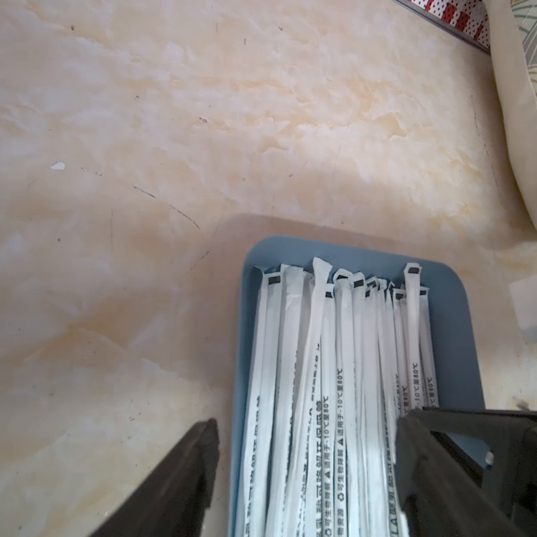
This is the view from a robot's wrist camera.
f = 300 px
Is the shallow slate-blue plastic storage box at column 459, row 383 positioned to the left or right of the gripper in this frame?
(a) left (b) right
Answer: (b) right
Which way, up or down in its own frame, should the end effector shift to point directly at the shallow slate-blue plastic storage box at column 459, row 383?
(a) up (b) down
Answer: (b) down
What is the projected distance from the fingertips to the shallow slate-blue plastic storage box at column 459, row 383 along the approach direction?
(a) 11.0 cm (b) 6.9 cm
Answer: (a) 11.0 cm
